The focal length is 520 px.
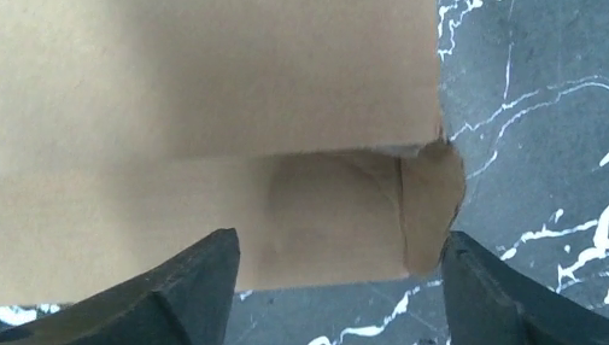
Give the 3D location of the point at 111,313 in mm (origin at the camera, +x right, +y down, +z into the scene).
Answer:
(-31, 23, 89)

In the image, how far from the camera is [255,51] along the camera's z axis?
0.357 feet

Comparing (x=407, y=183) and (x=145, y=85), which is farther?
(x=407, y=183)

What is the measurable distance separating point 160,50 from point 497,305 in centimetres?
8.3

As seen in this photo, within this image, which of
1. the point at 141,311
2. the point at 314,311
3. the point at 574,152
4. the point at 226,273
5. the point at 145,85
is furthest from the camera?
the point at 314,311

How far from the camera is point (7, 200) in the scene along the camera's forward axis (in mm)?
190

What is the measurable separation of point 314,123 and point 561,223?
0.12 meters

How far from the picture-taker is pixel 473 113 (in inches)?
6.79

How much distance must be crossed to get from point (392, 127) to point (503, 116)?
0.08 meters

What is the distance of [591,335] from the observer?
67 mm

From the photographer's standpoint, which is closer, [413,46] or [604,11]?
[413,46]

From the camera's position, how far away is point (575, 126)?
0.17 metres

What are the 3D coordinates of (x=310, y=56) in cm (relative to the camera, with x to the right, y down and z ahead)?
(0.2, -2.4, 10.9)

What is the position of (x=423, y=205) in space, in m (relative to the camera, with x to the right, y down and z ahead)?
(0.041, 0.011, 0.177)

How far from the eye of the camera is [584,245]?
185 millimetres

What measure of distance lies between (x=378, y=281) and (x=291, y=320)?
3.7cm

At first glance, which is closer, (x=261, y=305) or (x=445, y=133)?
(x=445, y=133)

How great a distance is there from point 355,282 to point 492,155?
0.07 metres

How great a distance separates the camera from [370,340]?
201mm

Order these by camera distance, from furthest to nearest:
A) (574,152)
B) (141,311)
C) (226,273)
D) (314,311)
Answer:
(314,311) > (574,152) > (226,273) > (141,311)

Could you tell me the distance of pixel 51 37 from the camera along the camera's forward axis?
11.1 cm

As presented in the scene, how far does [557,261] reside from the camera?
18.7 centimetres

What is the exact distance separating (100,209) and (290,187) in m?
0.07
